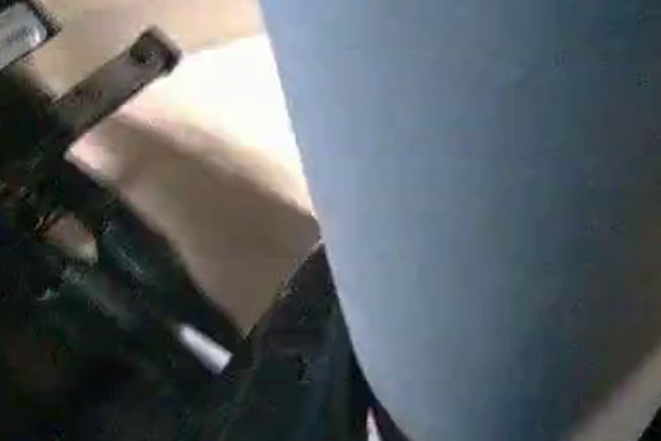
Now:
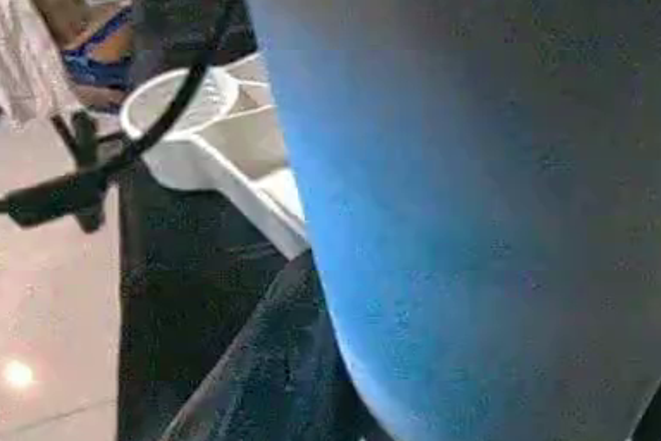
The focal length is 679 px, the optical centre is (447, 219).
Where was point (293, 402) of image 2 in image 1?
on the gripper
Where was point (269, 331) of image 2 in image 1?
on the gripper
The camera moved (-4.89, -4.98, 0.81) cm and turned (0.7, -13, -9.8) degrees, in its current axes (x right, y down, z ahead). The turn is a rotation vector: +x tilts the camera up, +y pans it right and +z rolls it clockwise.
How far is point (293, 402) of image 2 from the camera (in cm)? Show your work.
Match in image 1: it moves with the camera, so can't triangulate
Depth ≈ 7.2 cm
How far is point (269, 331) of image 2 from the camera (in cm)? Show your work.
Match in image 1: it moves with the camera, so can't triangulate
Depth ≈ 7.9 cm
